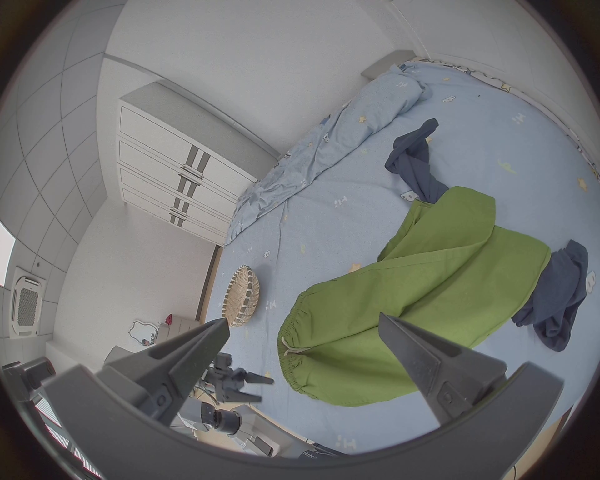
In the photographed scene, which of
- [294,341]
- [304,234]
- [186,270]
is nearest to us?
[294,341]

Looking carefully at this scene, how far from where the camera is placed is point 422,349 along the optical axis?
0.157 feet

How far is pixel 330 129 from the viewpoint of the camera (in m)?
0.644

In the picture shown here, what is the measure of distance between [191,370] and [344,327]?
0.279 meters

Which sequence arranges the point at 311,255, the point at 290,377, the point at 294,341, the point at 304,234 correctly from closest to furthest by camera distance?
the point at 290,377 < the point at 294,341 < the point at 311,255 < the point at 304,234

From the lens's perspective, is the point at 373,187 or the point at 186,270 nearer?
the point at 373,187

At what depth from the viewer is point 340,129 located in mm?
593

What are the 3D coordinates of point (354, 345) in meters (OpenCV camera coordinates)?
(0.100, 0.192, 0.256)

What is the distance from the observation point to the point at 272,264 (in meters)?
0.657

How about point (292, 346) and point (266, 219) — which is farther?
point (266, 219)

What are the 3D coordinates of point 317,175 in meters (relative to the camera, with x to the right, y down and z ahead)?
(0.080, -0.283, 0.678)

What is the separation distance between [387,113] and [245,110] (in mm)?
1406

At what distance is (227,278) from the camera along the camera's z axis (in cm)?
101.5

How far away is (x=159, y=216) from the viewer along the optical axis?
1.843 m

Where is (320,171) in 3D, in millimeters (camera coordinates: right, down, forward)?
(90, -297, 665)

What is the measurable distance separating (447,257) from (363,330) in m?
0.181

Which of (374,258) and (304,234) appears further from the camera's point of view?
(304,234)

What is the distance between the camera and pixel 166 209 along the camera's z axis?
5.713 feet

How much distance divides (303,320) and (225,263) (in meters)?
1.000

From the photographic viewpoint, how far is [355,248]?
1.307 feet

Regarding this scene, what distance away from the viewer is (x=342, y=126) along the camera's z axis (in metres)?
0.587

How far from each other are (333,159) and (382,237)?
0.425 m

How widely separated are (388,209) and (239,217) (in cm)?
105.8
